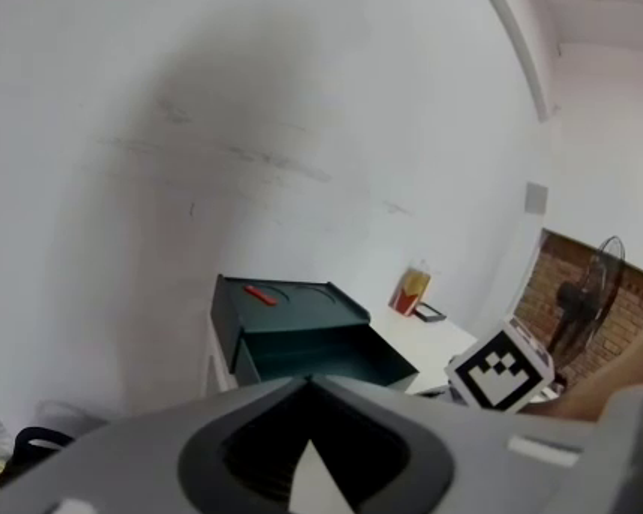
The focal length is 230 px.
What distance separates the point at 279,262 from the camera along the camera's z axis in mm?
443

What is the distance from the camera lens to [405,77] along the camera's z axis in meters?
0.444

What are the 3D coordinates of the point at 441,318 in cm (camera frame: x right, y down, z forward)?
(42.3, 21.0, 73.7)

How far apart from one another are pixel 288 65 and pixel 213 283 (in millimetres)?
408

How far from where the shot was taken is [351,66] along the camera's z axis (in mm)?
373

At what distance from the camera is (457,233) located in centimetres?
79.9

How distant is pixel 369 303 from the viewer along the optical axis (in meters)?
0.646

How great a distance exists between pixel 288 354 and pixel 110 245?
33.2 cm

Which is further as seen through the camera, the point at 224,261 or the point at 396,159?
the point at 396,159

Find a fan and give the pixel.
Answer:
(588, 295)

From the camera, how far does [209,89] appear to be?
0.896 ft

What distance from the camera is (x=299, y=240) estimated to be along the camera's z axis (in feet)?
1.476

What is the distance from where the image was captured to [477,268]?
1066 millimetres

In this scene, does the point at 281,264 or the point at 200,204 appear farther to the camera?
the point at 281,264

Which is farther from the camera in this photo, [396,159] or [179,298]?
[396,159]

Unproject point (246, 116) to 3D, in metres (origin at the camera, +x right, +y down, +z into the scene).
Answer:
(-0.114, -0.227, 0.318)

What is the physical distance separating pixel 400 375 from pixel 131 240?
47.5 cm

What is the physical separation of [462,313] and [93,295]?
1523mm
